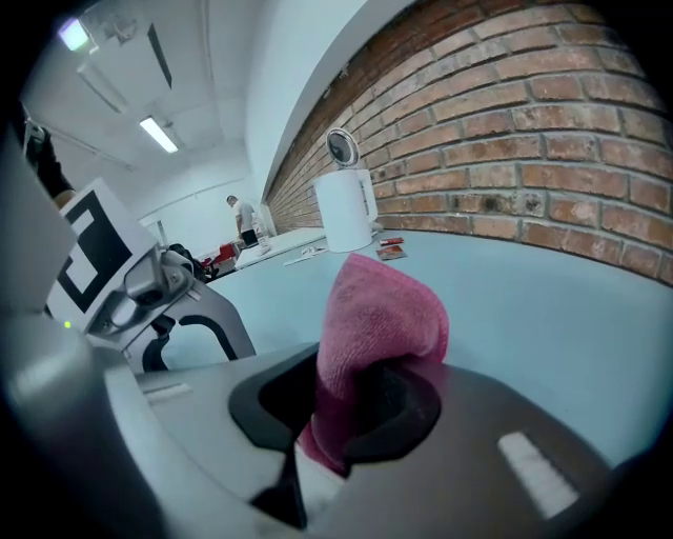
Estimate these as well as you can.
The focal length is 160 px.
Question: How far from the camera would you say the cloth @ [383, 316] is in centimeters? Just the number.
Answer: 8.0

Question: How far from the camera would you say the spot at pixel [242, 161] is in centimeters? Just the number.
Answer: 283.2

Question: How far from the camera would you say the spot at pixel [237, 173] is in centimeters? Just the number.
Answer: 285.0

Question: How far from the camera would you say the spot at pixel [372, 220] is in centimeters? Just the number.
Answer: 49.7

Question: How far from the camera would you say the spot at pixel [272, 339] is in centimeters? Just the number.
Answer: 18.4

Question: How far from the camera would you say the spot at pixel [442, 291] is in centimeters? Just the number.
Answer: 19.0

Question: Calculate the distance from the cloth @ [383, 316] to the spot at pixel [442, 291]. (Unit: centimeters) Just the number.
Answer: 15.9

